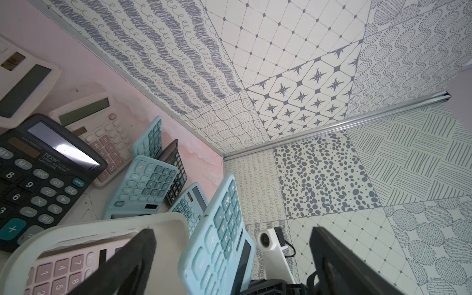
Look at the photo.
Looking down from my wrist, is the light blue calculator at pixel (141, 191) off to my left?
yes
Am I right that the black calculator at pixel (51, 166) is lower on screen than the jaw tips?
no
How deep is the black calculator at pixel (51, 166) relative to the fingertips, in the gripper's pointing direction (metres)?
approximately 0.144 metres
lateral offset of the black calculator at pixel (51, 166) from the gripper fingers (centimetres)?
left by 27.1 centimetres
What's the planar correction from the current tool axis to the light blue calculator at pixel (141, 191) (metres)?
left by 0.194 metres; down by 0.156 metres
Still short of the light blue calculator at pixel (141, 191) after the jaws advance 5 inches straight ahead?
yes
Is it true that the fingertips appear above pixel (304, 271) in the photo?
yes
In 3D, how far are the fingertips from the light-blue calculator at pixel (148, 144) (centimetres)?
approximately 34.0 centimetres
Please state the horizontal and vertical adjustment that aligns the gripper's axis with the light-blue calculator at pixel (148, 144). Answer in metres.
left by 0.190 metres; down by 0.083 metres
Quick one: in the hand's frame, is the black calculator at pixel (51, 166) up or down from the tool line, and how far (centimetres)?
down by 5.2 centimetres
